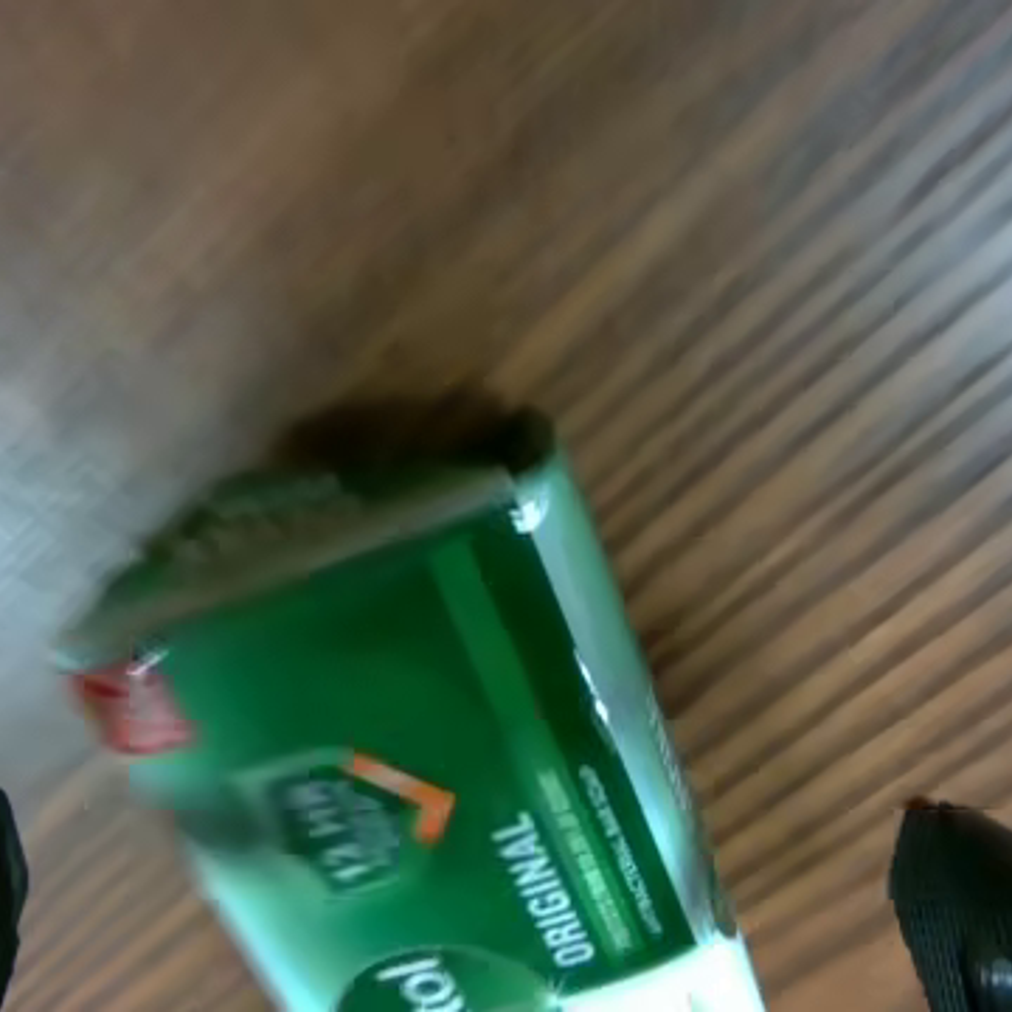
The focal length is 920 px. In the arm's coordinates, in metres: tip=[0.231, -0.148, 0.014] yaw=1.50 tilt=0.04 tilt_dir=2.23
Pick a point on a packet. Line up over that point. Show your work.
Packet: at (409, 760)
Going straight down, the gripper lands at: (478, 831)
Gap right in the image ≈ -0.007 m
Gap up in the image ≈ 0.009 m
Image right, in the arm's axes = (cos(yaw), sin(yaw)) = (cos(1.50), sin(1.50)) = (0.071, 0.997)
Image up, in the arm's axes = (-sin(yaw), cos(yaw)) = (-0.997, 0.071)
Move = gap right × image right + gap up × image up = -0.007 × (0.071, 0.997) + 0.009 × (-0.997, 0.071) = (-0.009, -0.006) m
Target = tip + move = (0.231, -0.148) + (-0.009, -0.006) = (0.222, -0.154) m
Length of the move = √((-0.009)² + (-0.006)²) = 0.011 m
Lined up already (within 0.02 m)? 0.011 < 0.02, so yes
